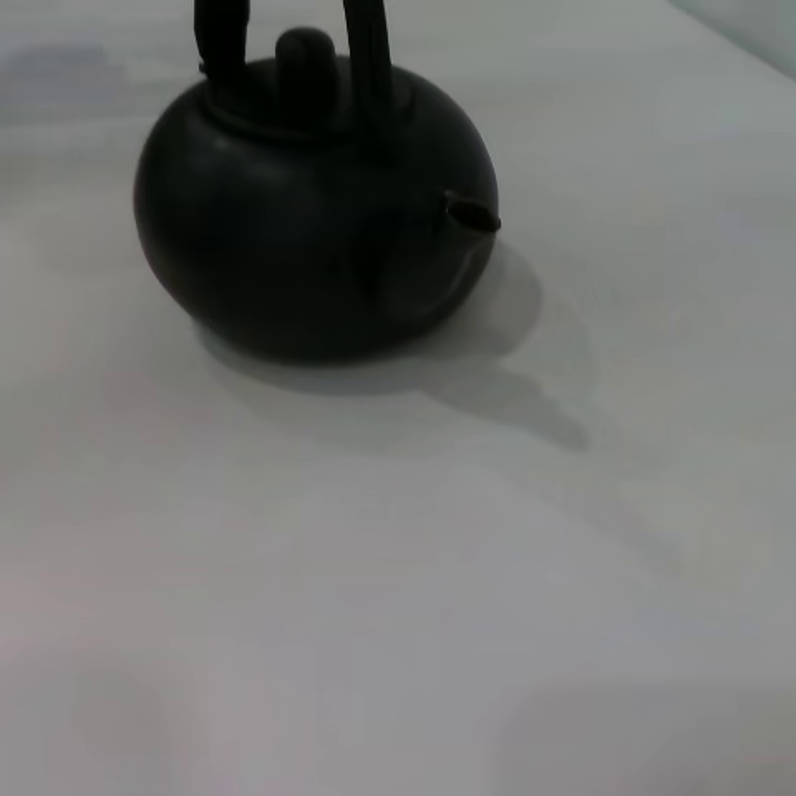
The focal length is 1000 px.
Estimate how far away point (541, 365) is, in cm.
37.9
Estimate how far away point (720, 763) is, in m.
0.256
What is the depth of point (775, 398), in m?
0.367
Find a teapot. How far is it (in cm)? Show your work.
Pixel: (312, 218)
Opposite edges: (135, 180), (496, 180)
Size in pixels = 496 - 135 = 361 px
Physical size ≈ 12.5 cm
Depth = focal length × physical size / size in pixels = 1000 × 12.5 / 361 = 34.6 cm
